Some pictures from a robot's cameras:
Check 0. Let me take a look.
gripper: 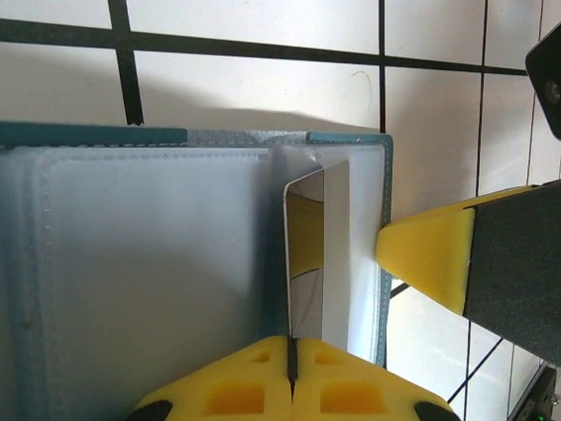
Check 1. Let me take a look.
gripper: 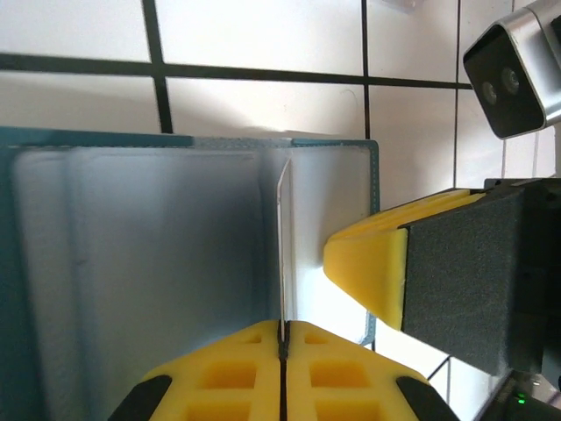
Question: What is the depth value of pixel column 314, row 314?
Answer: about 145 mm

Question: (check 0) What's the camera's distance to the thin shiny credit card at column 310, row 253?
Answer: about 111 mm

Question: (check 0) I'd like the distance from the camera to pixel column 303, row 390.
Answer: about 67 mm

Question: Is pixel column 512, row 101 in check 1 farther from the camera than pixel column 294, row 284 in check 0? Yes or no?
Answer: yes

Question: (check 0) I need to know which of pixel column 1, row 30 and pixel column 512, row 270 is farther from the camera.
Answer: pixel column 512, row 270

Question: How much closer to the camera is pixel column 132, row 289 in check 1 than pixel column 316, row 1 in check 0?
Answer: 30 mm

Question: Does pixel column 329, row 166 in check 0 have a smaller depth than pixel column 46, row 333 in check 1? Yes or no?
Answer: no

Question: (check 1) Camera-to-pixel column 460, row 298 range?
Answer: about 110 mm

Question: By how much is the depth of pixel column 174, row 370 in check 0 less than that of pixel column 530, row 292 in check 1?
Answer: 37 mm

